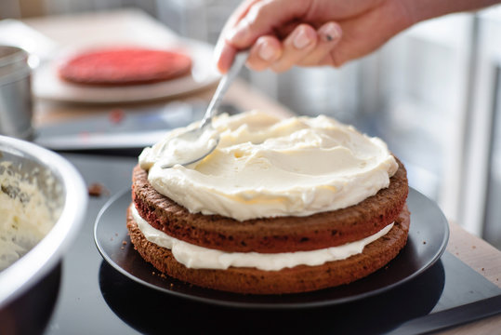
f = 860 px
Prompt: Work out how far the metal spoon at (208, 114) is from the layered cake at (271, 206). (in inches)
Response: 7 in

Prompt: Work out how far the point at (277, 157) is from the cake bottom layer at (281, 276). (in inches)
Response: 4 in

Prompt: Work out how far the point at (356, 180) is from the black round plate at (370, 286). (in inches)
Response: 3 in

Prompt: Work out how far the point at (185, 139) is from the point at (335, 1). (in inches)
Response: 10 in

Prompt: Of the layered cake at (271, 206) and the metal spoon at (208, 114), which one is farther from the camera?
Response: the metal spoon

